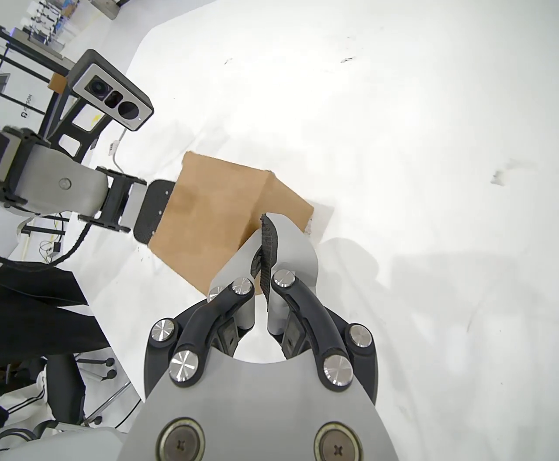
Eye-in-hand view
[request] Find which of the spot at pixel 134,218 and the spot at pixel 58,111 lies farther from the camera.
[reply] The spot at pixel 58,111.
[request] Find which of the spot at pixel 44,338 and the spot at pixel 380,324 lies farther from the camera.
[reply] The spot at pixel 44,338.
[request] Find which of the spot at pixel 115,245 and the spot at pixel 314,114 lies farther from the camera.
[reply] The spot at pixel 115,245.
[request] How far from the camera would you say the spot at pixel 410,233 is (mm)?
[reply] 139 millimetres.
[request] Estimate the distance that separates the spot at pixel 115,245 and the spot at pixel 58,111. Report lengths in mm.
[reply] 1173 millimetres.
